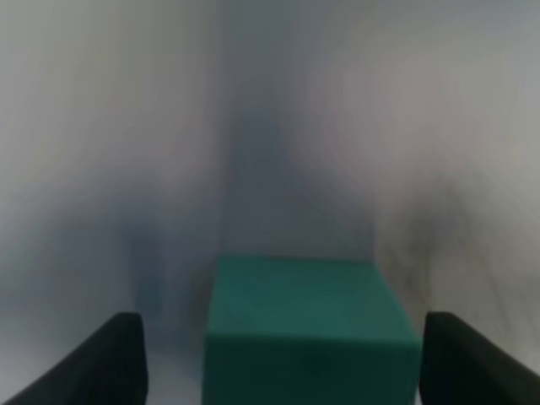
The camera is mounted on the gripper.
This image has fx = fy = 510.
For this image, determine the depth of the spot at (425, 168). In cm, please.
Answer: 12.5
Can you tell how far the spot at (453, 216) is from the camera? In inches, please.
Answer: 5.0
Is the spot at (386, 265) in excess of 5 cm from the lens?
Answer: yes
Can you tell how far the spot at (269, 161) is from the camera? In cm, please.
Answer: 12.4
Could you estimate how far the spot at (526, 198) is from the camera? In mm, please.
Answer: 128
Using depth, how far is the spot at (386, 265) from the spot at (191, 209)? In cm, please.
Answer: 5.2
